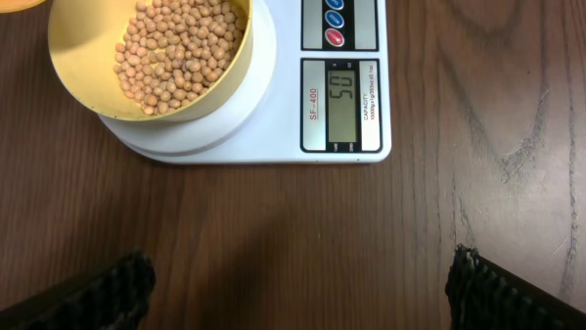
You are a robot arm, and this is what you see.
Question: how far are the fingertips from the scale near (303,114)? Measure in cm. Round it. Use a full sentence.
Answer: Measured from the fingertips, the scale is 14cm away.

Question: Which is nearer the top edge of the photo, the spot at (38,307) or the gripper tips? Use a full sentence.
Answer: The gripper tips are closer to the top edge than the spot at (38,307).

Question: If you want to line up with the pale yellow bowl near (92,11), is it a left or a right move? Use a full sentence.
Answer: Aligning the TCP with the pale yellow bowl near (92,11) requires a shift to the left.

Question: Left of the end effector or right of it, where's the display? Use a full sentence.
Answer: The display is positioned to the gripper's right.

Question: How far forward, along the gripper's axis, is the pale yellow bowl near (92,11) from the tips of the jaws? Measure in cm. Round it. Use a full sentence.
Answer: The gripper's remaining advance to be level with the pale yellow bowl near (92,11) is 14cm.

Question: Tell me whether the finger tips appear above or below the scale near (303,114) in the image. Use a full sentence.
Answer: In the image, the finger tips are below the scale near (303,114).

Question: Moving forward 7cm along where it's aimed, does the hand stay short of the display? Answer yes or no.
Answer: Yes.

